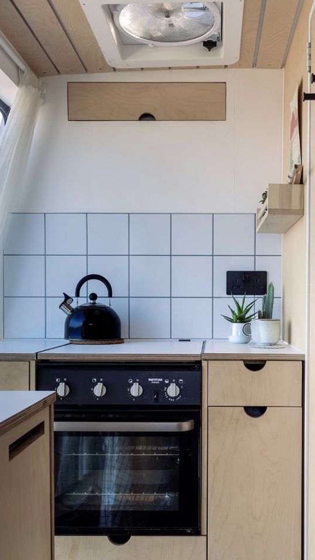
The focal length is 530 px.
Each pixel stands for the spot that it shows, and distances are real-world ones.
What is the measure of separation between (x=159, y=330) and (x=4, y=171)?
0.92m

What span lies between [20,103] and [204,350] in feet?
4.13

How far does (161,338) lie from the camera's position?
2.27 metres

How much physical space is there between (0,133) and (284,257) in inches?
51.1

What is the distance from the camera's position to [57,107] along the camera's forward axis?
91.4 inches

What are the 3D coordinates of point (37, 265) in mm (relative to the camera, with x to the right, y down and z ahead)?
(-519, -62, 2300)

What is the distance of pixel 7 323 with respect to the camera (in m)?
2.30

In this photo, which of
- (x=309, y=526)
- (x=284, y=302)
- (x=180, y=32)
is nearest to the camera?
(x=309, y=526)

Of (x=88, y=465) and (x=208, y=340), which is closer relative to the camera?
(x=88, y=465)

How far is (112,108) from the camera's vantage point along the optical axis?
7.51 ft

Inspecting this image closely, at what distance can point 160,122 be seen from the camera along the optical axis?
7.53 ft

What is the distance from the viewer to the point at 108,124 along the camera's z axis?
7.55 ft

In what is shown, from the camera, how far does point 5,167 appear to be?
216 cm

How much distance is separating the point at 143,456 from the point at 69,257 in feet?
3.15

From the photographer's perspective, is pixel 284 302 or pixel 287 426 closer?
pixel 287 426

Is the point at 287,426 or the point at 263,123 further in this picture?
the point at 263,123

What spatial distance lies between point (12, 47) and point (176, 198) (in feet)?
2.81

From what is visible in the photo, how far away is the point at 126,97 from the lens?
2286 millimetres

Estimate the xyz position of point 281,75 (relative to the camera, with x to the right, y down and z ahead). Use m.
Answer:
(0.52, -0.86, 2.27)

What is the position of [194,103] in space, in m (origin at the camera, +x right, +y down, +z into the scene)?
(0.15, -0.74, 2.27)

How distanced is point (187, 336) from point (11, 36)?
133 cm

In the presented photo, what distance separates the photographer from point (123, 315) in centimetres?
227

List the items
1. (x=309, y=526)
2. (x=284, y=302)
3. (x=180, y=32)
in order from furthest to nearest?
(x=284, y=302) > (x=180, y=32) > (x=309, y=526)
